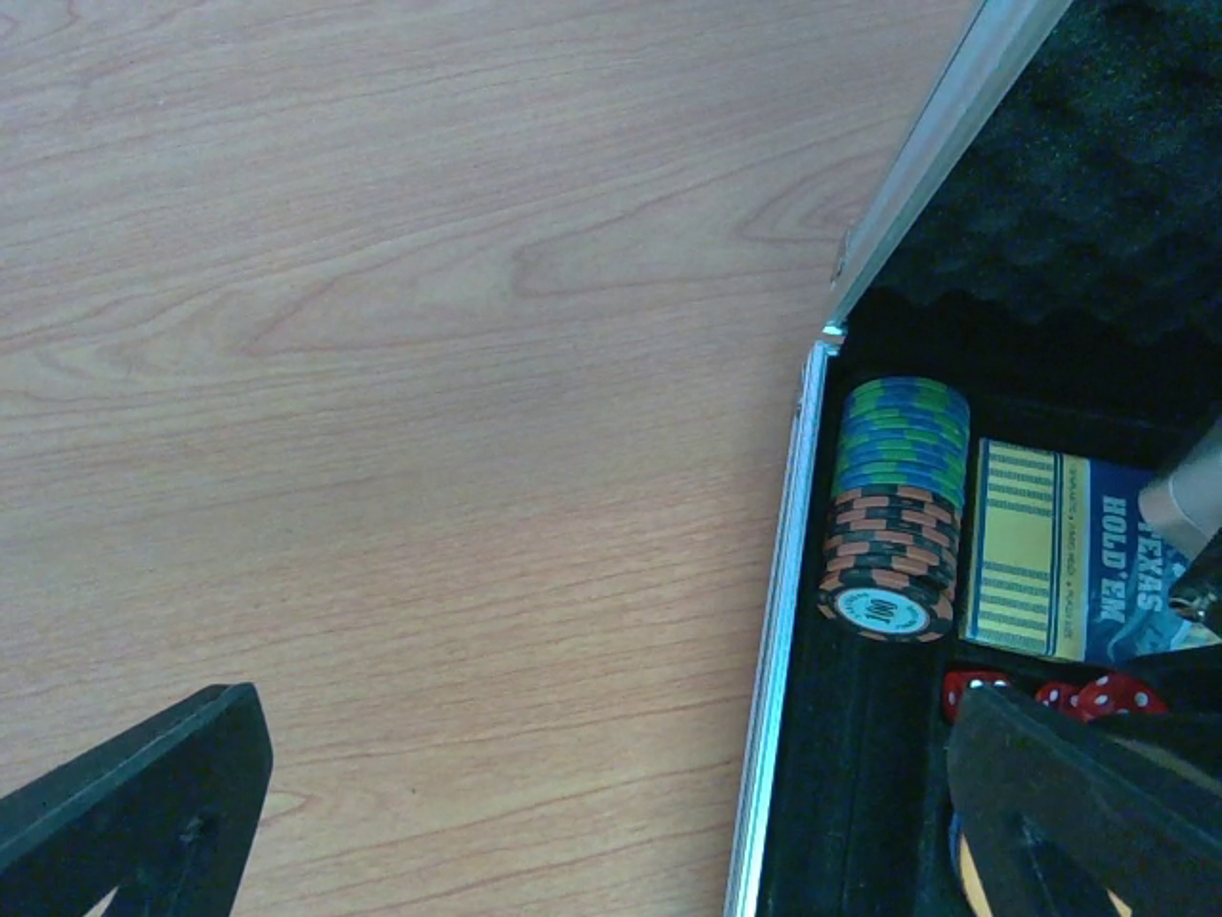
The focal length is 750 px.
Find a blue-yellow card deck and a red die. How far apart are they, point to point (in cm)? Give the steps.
Blue-yellow card deck: at (1072, 577), depth ≈ 22.7 cm
Red die: at (1117, 692), depth ≈ 21.1 cm
Difference in the image plane ≈ 3.0 cm
Depth difference = 22.7 - 21.1 = 1.6 cm
Distance = sqrt(difference in the image plane^2 + depth difference^2) = sqrt(3.0^2 + 1.6^2) = 3.4 cm
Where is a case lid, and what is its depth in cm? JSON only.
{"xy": [1054, 180], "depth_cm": 17.8}
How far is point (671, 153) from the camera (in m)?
0.310
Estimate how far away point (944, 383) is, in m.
0.237
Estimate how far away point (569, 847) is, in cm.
23.3
